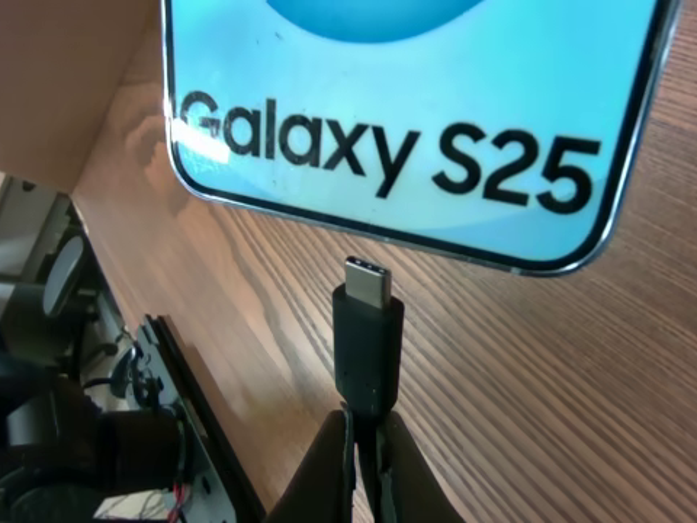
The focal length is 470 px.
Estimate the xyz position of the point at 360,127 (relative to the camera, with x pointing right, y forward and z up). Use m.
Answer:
(0.002, 0.063, 0.018)

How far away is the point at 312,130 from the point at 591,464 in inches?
8.66

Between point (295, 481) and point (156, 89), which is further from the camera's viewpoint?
point (156, 89)

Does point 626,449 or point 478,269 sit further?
point 478,269

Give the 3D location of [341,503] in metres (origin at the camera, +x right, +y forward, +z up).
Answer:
(-0.001, 0.064, -0.033)

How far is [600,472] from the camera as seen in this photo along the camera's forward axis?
211 mm

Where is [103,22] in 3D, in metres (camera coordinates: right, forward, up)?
(-0.342, 0.666, 0.335)

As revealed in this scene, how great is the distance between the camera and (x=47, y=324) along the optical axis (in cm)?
217.8

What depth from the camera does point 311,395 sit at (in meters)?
0.34

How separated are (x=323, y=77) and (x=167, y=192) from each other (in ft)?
1.72

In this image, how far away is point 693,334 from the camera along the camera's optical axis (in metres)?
0.20

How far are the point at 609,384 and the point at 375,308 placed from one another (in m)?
0.18

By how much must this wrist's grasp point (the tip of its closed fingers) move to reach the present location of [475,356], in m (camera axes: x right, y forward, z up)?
(0.068, 0.167, -0.019)

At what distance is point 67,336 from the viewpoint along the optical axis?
7.413 feet

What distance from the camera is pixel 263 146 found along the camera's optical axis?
2.81 inches

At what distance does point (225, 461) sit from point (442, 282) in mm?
227

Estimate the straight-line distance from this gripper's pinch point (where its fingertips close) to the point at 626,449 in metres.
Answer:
0.17

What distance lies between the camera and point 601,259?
228mm

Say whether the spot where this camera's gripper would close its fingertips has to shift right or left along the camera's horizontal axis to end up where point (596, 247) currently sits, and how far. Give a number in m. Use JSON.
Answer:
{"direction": "right", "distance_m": 0.025}

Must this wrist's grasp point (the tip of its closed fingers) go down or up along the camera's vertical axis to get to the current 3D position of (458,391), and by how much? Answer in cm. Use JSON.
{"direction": "down", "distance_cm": 3.9}

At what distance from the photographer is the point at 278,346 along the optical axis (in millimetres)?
372

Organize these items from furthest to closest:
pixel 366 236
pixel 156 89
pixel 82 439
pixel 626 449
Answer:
pixel 156 89, pixel 82 439, pixel 626 449, pixel 366 236

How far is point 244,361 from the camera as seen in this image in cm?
39.6

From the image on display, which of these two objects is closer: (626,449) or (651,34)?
(651,34)

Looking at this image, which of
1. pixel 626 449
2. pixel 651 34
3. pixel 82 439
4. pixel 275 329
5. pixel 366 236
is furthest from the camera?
pixel 275 329

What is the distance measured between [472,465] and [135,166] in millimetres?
556
